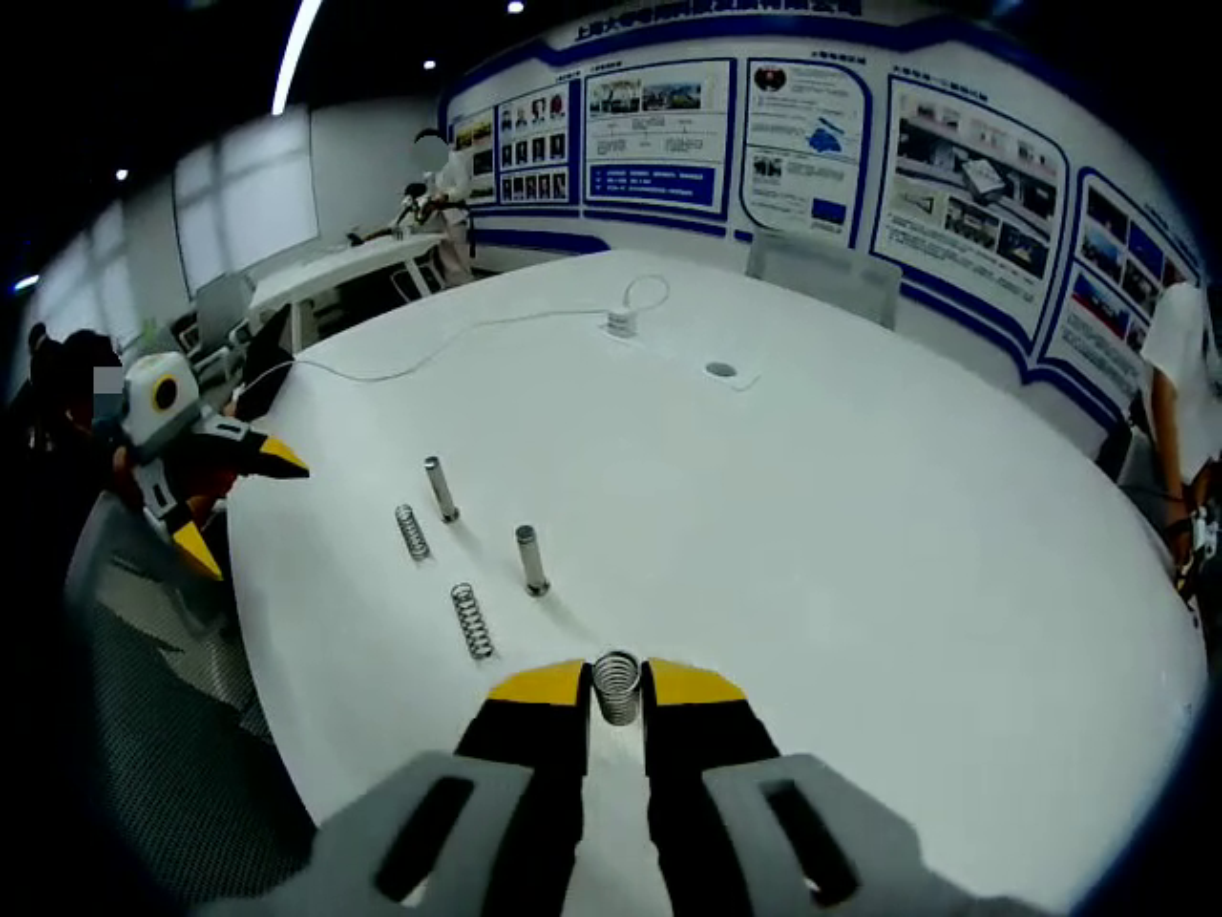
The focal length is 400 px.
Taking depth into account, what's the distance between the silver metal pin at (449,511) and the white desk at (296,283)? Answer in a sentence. The actual distance between the silver metal pin at (449,511) and the white desk at (296,283) is close to 2.130 meters.
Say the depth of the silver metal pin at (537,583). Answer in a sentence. The silver metal pin at (537,583) has a depth from the camera of 0.251 meters.
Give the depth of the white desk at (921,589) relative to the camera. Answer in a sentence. Measured from the camera, the white desk at (921,589) is 0.253 meters away.
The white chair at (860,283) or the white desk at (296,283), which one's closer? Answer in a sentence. In the comparison between the white desk at (296,283) and the white chair at (860,283), the closer to the camera is the white chair.
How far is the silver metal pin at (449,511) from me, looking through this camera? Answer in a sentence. From the look of it, the silver metal pin at (449,511) is 0.298 meters from the camera.
